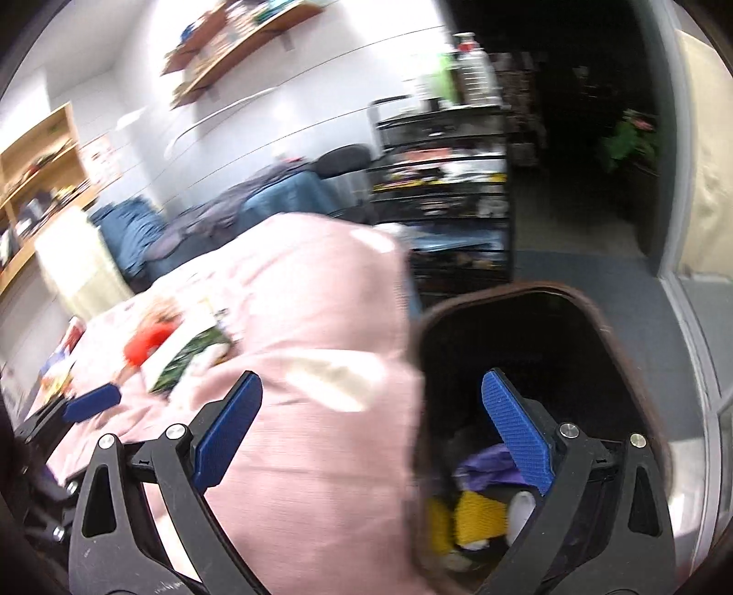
Prompt: What is the depth value of the trash bin at (609, 347)? Tell me briefly.
Response: Its depth is about 19.2 cm.

Prompt: What is the depth value of the spot at pixel (213, 188)? Tell me briefly.
Response: Its depth is about 182.7 cm.

Prompt: What is the depth value of the spot at pixel (534, 239)? Tell me briefly.
Response: Its depth is about 148.7 cm.

